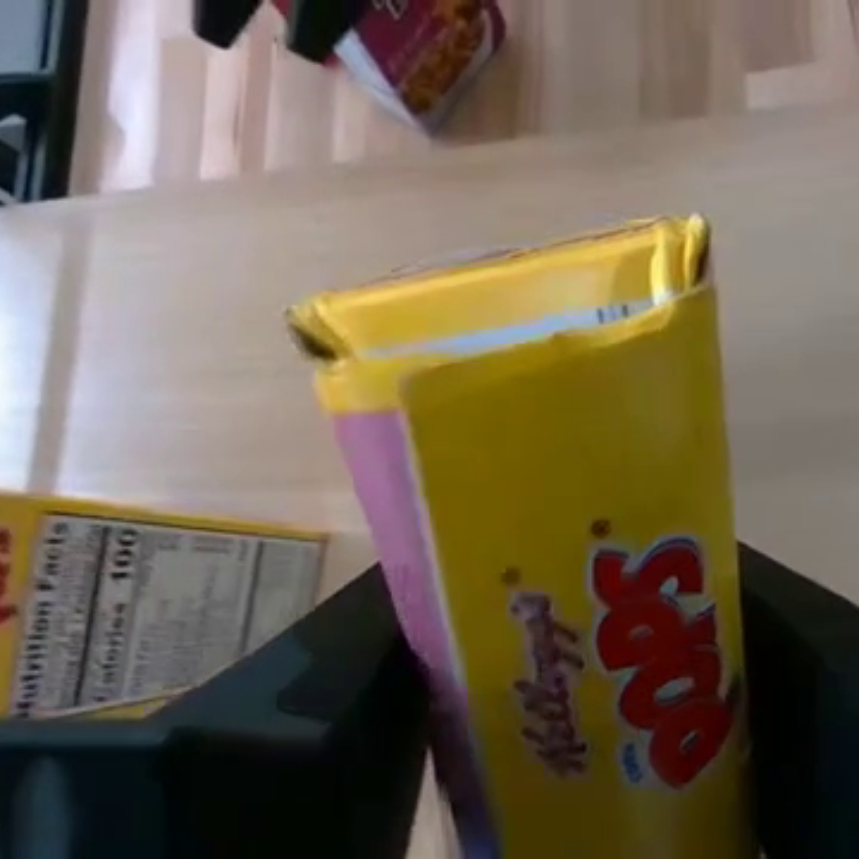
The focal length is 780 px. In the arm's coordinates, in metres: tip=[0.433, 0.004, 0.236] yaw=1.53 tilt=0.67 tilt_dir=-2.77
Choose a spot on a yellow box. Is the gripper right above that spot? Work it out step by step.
Yellow box: pixel (518, 380)
Spot straight below the gripper: (582, 571)
Gap right in the image ≈ 0.008 m, after correcting for the viewing angle (in raw pixels, the point is left of the landing spot)
Gap up in the image ≈ 0.010 m
Image right, in the arm's axes = (cos(yaw), sin(yaw)) = (cos(1.53), sin(1.53)) = (0.041, 0.999)
Image up, in the arm's axes = (-sin(yaw), cos(yaw)) = (-0.999, 0.041)
Move = gap right × image right + gap up × image up = 0.008 × (0.041, 0.999) + 0.010 × (-0.999, 0.041) = (-0.010, 0.008) m
Goal = tip + move = (0.433, 0.004) + (-0.010, 0.008) = (0.423, 0.012) m
Length of the move = √((-0.010)² + 0.008²) = 0.013 m
Lined up (within 0.02 m)? 0.013 < 0.02, so yes
